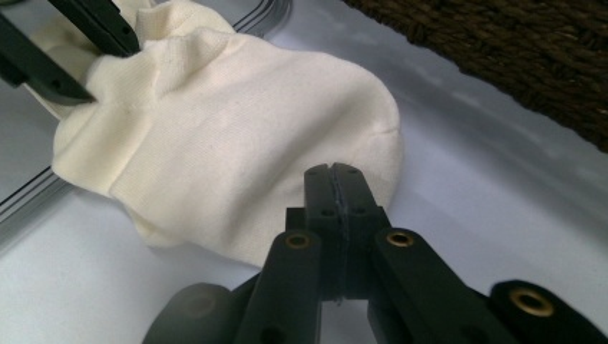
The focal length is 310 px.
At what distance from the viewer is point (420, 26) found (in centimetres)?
13.3

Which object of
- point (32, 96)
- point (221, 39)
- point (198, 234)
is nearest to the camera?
point (198, 234)

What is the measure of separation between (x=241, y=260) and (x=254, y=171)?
0.027 m

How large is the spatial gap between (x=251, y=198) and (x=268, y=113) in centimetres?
2.6

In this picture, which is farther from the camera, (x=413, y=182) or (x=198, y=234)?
(x=413, y=182)

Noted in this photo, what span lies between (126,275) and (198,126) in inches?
2.40

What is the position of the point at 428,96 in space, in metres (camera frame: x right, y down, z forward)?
(0.053, -0.032, 0.132)

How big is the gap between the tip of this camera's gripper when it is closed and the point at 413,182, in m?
0.033

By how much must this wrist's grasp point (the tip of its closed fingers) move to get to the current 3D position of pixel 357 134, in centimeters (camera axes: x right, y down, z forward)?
(0.9, -1.9, -1.1)

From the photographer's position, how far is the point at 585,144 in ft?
0.385

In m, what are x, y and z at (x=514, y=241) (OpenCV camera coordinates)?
(0.072, 0.024, 0.105)

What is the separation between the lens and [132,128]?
10.2 cm

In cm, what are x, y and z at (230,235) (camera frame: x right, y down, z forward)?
(-2.1, 1.9, 9.0)

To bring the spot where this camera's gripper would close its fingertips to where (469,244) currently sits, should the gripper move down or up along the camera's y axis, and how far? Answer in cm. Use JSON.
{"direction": "down", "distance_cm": 1.8}

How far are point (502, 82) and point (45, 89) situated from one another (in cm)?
17.4

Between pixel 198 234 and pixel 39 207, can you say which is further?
pixel 39 207

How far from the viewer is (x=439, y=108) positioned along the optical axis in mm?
129

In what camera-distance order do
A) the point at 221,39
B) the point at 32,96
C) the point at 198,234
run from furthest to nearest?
the point at 32,96, the point at 221,39, the point at 198,234

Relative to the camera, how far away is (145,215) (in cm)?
9.2

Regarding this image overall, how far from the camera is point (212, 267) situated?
10.0 centimetres

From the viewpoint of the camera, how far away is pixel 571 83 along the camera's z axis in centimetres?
10.6

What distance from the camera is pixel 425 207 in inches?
4.43

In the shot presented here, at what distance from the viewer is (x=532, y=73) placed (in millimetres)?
112

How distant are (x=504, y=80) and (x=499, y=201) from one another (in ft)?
0.160

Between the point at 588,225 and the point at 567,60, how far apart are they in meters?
0.056

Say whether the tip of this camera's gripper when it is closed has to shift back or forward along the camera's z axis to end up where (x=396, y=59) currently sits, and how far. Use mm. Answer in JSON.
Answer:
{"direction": "forward", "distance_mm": 29}
